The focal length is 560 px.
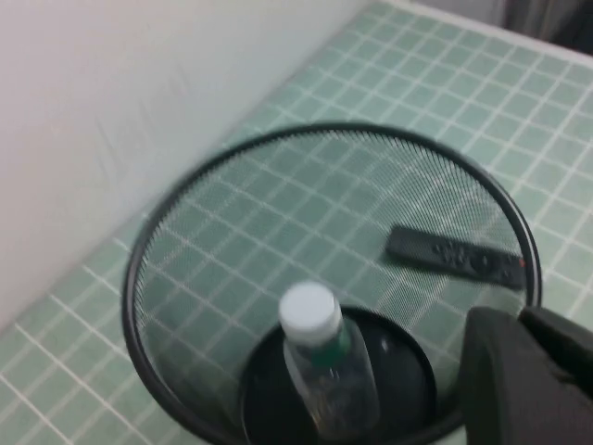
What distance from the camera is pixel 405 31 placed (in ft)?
2.70

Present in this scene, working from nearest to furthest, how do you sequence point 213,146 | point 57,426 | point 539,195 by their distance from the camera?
point 57,426 → point 539,195 → point 213,146

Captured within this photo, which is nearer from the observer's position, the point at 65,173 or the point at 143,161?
the point at 65,173

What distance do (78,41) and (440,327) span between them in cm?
44.0

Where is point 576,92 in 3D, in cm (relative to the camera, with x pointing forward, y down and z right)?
(71.1, -17.4, 35.8)

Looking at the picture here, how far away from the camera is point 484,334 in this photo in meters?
0.10

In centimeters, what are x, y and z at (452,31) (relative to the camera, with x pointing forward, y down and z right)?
(81.0, -28.7, 22.9)

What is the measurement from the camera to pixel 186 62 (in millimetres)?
652

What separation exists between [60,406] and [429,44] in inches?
25.94

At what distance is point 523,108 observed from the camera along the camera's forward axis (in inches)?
27.88

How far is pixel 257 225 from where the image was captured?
26.00 inches

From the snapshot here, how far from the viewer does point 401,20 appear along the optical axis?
840 mm

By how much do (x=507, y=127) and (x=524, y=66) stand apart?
0.379 ft

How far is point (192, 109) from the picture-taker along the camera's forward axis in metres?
0.70

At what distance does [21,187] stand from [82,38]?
15.4cm

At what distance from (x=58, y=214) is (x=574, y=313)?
1.758 ft

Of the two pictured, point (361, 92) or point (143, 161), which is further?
point (361, 92)

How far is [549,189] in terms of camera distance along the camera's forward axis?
2.081 feet

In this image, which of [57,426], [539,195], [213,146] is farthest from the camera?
[213,146]

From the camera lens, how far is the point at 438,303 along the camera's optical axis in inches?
22.65

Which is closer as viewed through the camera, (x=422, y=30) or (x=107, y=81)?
(x=107, y=81)

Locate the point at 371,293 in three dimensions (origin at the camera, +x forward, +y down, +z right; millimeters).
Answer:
(592, 67, 83)

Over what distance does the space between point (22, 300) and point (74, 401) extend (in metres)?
0.13
